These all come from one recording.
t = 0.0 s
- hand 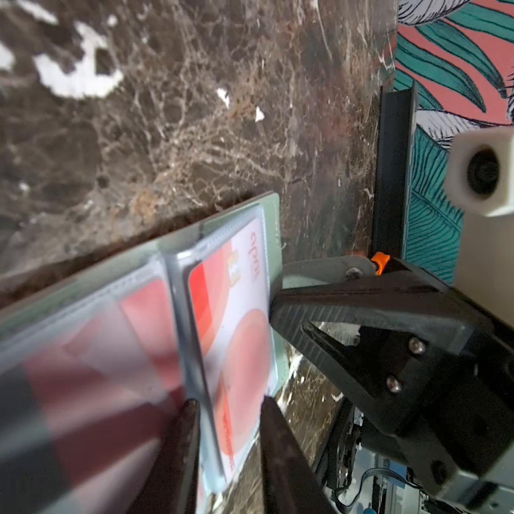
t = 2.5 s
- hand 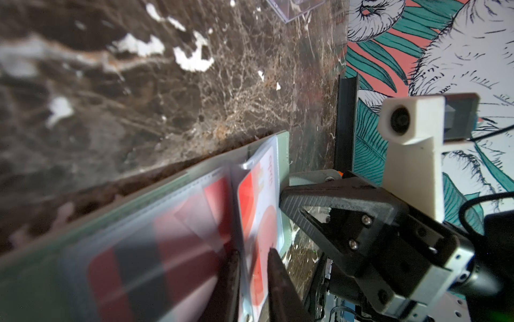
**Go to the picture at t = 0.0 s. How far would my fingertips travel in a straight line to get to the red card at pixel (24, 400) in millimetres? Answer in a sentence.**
Distance is 59 mm.

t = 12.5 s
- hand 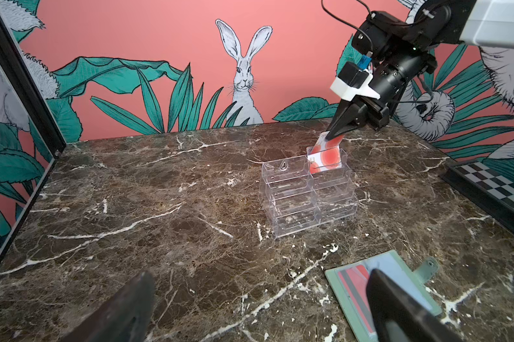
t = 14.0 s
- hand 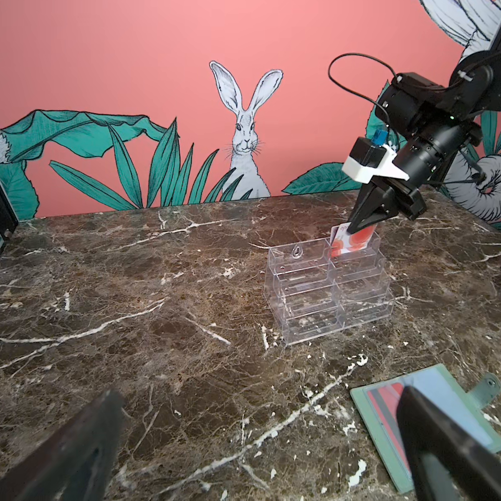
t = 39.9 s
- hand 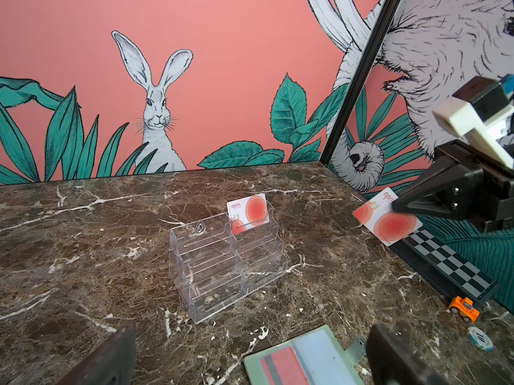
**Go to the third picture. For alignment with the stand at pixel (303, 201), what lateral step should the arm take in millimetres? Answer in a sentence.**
My estimate is 110 mm to the right.

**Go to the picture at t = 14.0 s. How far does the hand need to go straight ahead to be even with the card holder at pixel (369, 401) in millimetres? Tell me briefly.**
Approximately 173 mm.

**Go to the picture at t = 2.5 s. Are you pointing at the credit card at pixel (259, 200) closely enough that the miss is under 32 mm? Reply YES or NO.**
YES

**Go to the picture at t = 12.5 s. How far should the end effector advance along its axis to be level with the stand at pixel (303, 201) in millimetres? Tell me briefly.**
Around 342 mm to go.

